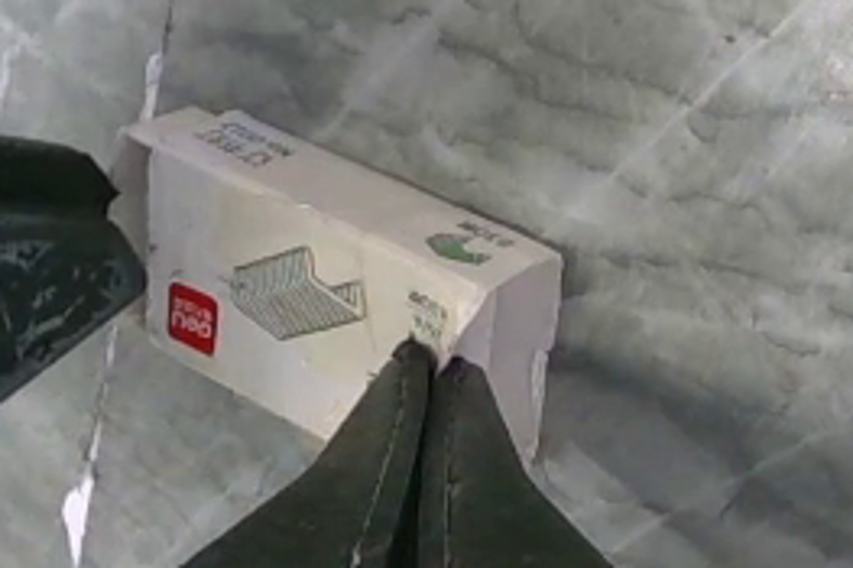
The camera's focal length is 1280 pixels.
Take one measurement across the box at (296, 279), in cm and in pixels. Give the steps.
True span ≈ 5.7 cm
Edges: (147, 215), (543, 387)
Span in pixels = √((543 − 147)² + (387 − 215)²) = 432 px
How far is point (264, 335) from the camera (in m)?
0.161
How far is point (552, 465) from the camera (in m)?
0.159
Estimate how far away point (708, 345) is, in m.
0.140
